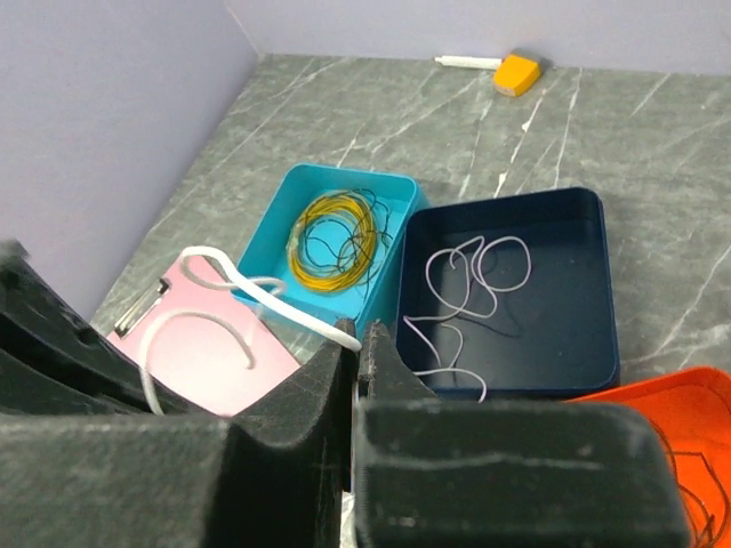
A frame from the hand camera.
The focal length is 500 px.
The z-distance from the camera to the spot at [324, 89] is 0.74 meters.
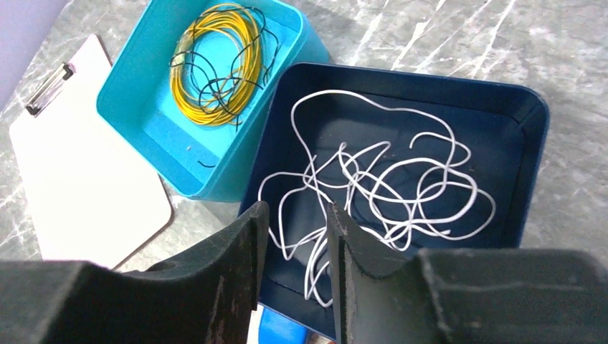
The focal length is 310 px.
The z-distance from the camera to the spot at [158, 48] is 0.35 meters.
